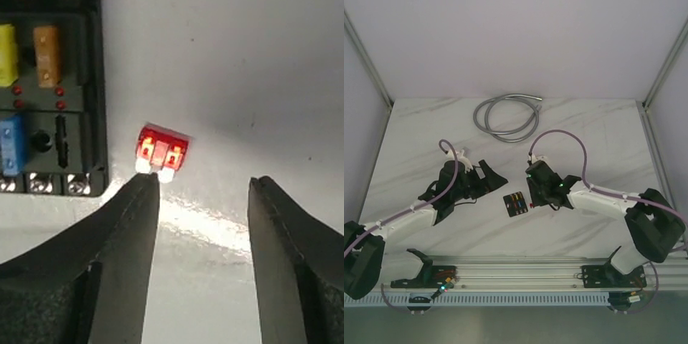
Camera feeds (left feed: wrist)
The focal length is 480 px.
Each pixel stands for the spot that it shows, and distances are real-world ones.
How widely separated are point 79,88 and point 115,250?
0.083 m

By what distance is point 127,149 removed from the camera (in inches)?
7.35

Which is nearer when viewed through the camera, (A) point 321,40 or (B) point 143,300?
(B) point 143,300

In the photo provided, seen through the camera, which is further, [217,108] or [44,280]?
[217,108]

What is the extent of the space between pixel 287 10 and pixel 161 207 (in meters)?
0.090

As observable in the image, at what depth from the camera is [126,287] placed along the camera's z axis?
101 mm

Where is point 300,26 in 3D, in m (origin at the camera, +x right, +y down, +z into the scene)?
(0.045, -0.051, 0.160)

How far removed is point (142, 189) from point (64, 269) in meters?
0.051

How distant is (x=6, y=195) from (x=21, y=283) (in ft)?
0.464

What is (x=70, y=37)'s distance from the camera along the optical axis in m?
0.152

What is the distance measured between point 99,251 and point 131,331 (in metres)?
0.030

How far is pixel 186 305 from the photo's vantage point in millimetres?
209

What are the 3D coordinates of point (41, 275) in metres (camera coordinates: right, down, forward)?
(-0.019, 0.015, 0.073)

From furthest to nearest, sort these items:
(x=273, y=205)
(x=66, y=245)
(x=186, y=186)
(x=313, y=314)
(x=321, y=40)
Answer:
(x=186, y=186) > (x=321, y=40) > (x=273, y=205) > (x=66, y=245) > (x=313, y=314)

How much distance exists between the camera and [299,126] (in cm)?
17.3

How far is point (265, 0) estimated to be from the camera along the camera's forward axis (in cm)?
15.8

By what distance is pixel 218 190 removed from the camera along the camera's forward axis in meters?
0.188

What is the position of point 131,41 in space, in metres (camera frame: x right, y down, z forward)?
(-0.015, -0.047, 0.171)

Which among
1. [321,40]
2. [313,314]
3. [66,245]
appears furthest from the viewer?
[321,40]

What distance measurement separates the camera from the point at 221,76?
0.171 m

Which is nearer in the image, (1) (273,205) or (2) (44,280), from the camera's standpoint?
(2) (44,280)

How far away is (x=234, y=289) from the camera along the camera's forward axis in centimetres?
20.3
